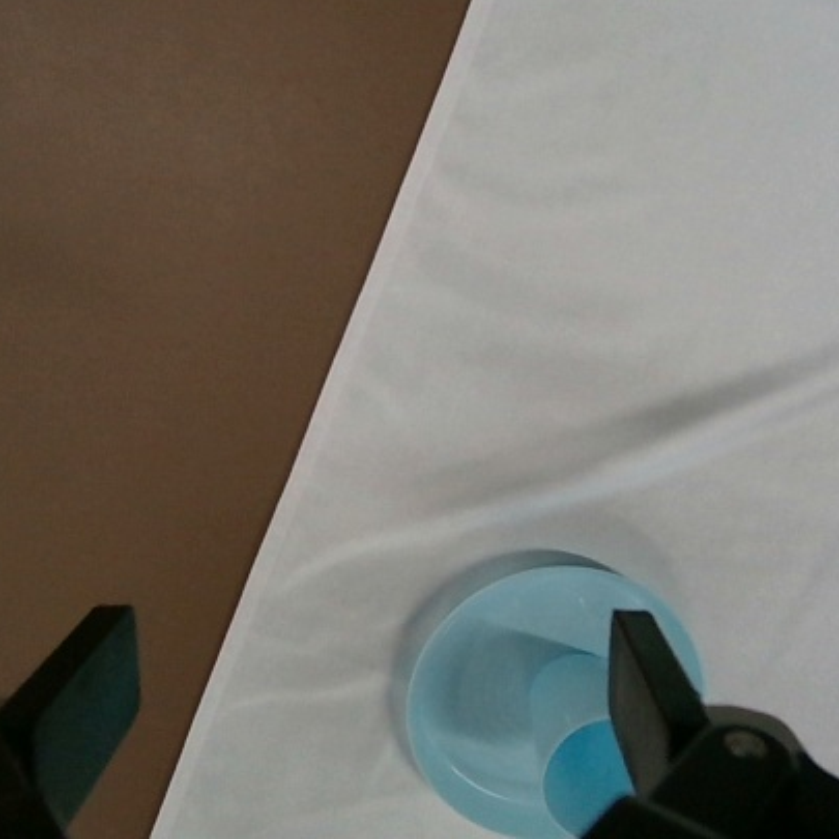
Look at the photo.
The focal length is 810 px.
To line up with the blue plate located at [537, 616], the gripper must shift right.
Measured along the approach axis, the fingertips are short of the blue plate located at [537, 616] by 32.1 centimeters.
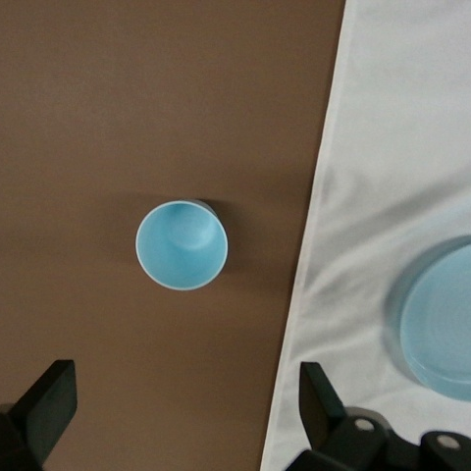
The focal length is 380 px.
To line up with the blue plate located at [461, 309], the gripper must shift right.
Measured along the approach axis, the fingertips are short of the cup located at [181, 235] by 23.6 centimeters.
